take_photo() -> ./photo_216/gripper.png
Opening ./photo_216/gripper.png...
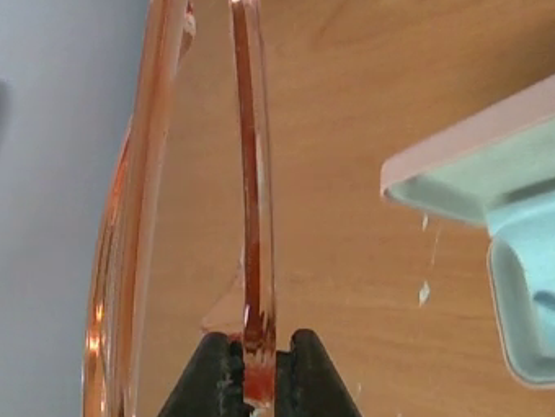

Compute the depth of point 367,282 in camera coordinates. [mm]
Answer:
It's roughly 393 mm from the lens.
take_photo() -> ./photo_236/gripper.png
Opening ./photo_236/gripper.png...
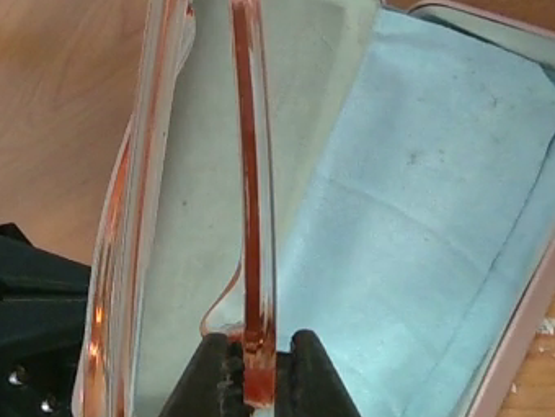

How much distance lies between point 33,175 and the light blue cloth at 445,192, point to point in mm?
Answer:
I get 359 mm.
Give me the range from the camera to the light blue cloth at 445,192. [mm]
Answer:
183 mm from the camera.
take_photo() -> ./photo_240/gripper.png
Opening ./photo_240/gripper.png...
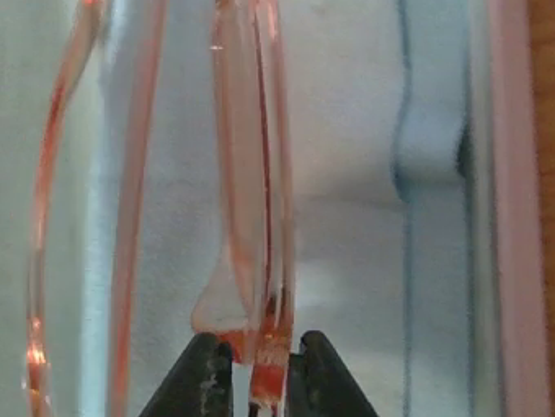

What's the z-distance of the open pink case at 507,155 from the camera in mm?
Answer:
The camera is 87 mm from the open pink case at 507,155.
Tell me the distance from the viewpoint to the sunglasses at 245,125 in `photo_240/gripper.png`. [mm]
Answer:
About 112 mm.
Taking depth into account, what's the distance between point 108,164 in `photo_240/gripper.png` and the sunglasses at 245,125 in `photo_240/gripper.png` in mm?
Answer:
They're about 26 mm apart.
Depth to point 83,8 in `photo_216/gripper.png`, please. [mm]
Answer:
749 mm.
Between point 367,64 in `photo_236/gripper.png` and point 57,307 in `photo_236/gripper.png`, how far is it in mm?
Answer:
129 mm or so.
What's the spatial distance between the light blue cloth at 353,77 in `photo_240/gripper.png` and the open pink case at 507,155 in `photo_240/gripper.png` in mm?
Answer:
My estimate is 27 mm.
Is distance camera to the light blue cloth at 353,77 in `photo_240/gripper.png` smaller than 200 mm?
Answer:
yes
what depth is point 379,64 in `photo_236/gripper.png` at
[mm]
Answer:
It's about 190 mm away.
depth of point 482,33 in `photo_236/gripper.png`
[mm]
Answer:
The camera is 176 mm from point 482,33 in `photo_236/gripper.png`.
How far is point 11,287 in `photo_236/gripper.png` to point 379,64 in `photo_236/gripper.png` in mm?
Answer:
Around 146 mm, point to point.
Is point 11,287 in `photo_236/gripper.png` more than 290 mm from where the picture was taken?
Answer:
no
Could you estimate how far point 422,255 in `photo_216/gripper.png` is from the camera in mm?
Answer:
Maybe 357 mm.
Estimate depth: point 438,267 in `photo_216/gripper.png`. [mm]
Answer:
346 mm, roughly.
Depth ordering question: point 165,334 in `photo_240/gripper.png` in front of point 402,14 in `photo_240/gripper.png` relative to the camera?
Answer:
no
